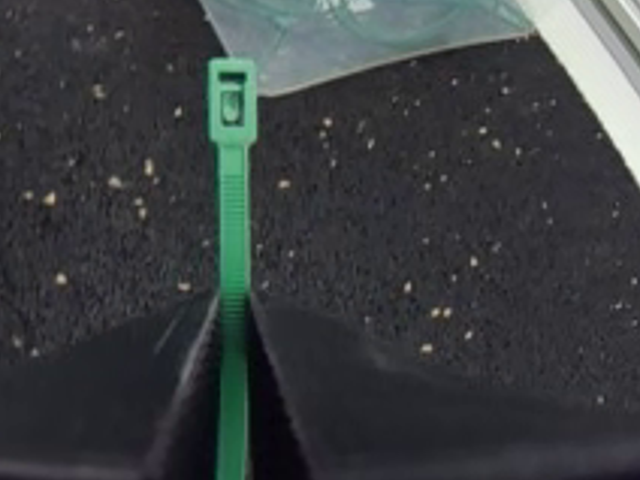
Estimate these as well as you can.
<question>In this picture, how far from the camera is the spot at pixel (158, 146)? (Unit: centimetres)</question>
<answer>32.8 centimetres.</answer>
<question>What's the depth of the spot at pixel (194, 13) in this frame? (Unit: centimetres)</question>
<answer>36.8 centimetres.</answer>
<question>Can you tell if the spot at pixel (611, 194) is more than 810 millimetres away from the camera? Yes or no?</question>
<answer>No.</answer>
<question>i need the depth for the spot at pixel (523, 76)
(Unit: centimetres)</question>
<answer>43.3 centimetres.</answer>
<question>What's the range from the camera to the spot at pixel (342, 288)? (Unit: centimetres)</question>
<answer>32.8 centimetres.</answer>
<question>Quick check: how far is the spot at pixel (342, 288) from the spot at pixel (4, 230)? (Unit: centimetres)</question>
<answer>15.9 centimetres.</answer>
